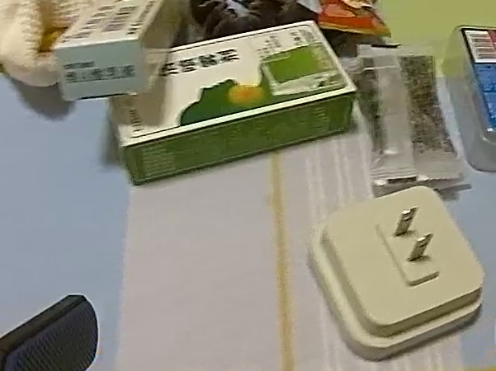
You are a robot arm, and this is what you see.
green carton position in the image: 228,99
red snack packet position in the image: 348,5
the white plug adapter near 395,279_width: 0.065 m.
